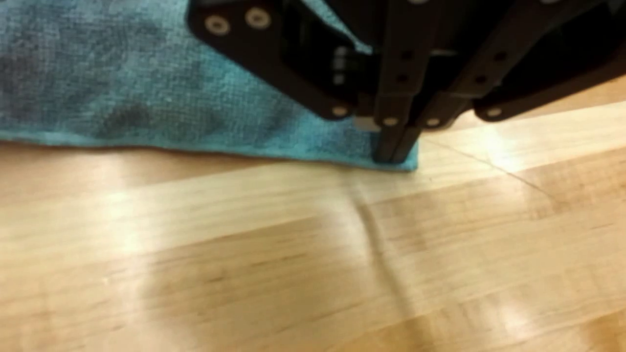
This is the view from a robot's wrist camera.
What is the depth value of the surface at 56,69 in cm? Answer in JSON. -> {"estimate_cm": 13.9}
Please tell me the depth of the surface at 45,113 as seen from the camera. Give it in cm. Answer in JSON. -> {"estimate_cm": 14.0}
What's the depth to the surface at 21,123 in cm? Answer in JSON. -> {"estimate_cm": 13.9}
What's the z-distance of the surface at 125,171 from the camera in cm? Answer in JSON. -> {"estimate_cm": 14.5}
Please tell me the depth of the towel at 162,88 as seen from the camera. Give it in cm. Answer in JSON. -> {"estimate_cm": 14.4}
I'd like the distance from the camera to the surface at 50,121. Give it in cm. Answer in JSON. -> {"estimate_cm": 14.1}
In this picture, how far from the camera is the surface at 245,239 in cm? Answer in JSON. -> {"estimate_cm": 14.6}
